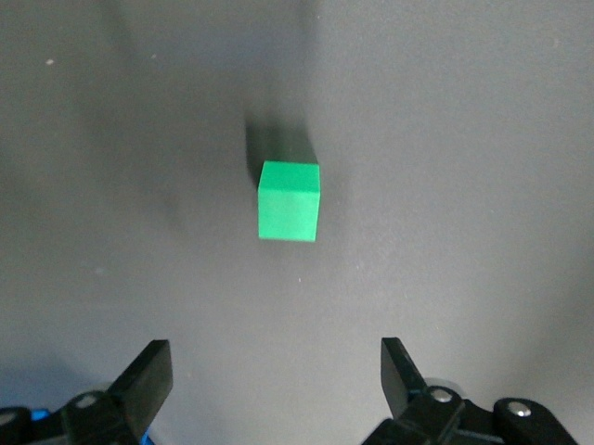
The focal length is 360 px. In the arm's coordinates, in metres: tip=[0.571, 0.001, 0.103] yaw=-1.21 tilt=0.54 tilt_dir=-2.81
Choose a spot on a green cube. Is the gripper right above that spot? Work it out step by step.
Green cube: pixel (290, 184)
Where the gripper would land: (287, 223)
Gap right in the picture: about 0.005 m
Gap up in the picture: about 0.046 m
Picture right, in the arm's axes = (cos(yaw), sin(yaw)) = (cos(-1.21), sin(-1.21)) = (0.353, -0.936)
Picture up, in the arm's axes = (-sin(yaw), cos(yaw)) = (0.936, 0.353)
Move = gap right * picture right + gap up * picture up = 0.005 * (0.353, -0.936) + 0.046 * (0.936, 0.353) = (0.045, 0.012) m
Goal = tip + move = (0.571, 0.001) + (0.045, 0.012) = (0.616, 0.013) m
Distance to move = sqrt(0.045^2 + 0.012^2) = 0.047 m
Lined up (within 0.02 m)? 0.047 >= 0.02, so no
